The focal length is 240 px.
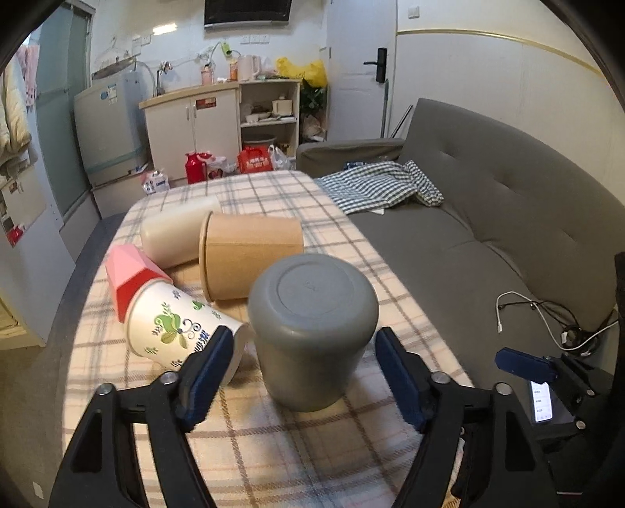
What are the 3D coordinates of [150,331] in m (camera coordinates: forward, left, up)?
(0.140, 0.108, -0.045)

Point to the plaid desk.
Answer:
(313,449)

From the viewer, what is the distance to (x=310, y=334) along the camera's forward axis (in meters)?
0.101

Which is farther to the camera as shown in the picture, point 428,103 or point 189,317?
point 428,103

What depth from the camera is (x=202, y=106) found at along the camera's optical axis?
132.8 cm

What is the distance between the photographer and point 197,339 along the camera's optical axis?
0.144 metres

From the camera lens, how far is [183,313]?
152 mm

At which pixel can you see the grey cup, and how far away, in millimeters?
[313,328], 102 millimeters

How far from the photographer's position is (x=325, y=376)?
0.385ft

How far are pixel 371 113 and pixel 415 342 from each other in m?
1.601

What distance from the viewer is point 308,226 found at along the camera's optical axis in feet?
1.127

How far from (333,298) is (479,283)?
64.7 centimetres

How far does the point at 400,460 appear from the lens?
125 mm

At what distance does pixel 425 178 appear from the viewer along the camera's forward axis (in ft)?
2.934

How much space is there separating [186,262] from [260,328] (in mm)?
216

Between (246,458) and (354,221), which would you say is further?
(354,221)

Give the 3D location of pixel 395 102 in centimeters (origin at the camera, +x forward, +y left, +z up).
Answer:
(108.1, -53.1, 95.2)

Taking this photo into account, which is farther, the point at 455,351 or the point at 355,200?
the point at 355,200

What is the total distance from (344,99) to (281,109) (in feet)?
1.703
